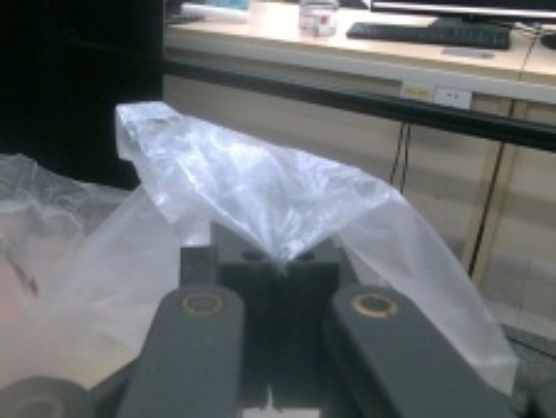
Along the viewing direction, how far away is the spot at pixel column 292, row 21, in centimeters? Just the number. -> 176
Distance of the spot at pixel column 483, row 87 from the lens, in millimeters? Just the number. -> 1365
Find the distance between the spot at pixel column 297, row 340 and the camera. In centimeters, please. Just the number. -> 8
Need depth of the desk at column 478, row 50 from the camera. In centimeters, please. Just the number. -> 146
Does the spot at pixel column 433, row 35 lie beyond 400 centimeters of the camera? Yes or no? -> No
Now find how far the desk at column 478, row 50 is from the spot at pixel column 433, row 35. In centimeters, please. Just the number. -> 14
